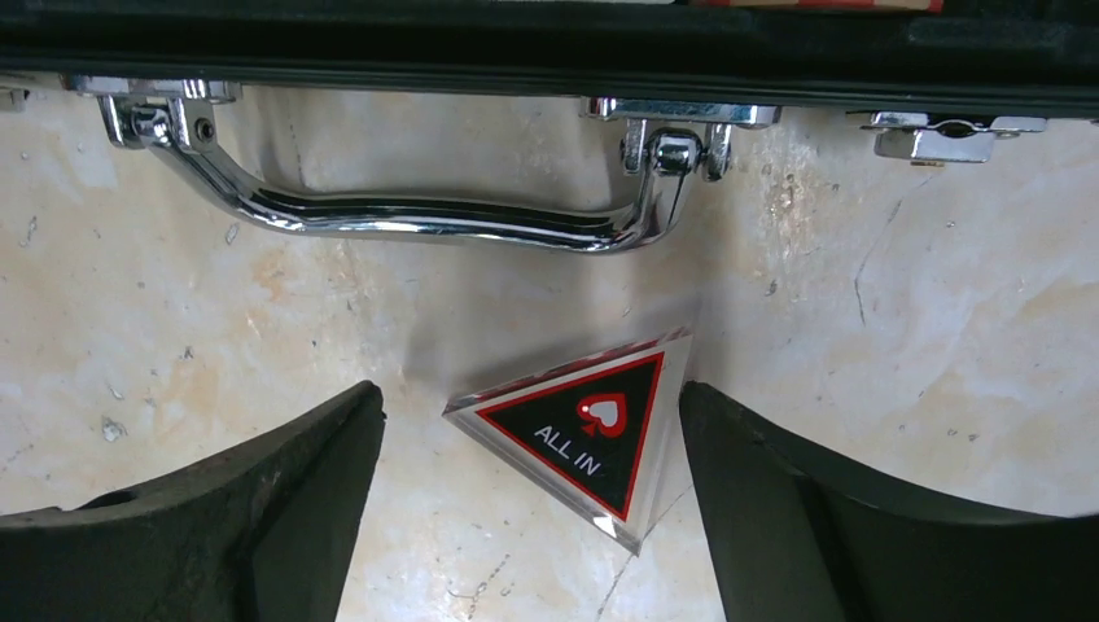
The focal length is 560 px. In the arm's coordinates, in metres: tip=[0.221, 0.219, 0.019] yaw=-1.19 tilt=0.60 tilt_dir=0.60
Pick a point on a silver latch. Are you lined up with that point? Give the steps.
Silver latch: at (925, 139)
Going straight down, the gripper lands at: (536, 387)
Gap right in the image ~ 0.072 m
Gap up in the image ~ 0.065 m
Image right, in the arm's axes = (cos(yaw), sin(yaw)) = (cos(-1.19), sin(-1.19)) = (0.372, -0.928)
Image up, in the arm's axes = (-sin(yaw), cos(yaw)) = (0.928, 0.372)
Move = gap right * image right + gap up * image up = 0.072 * (0.372, -0.928) + 0.065 * (0.928, 0.372) = (0.087, -0.043) m
Goal = tip + move = (0.221, 0.219) + (0.087, -0.043) = (0.308, 0.176) m
Distance to move = sqrt(0.087**2 + (-0.043)**2) = 0.097 m
Lined up (within 0.02 m)? 0.097 >= 0.02, so no
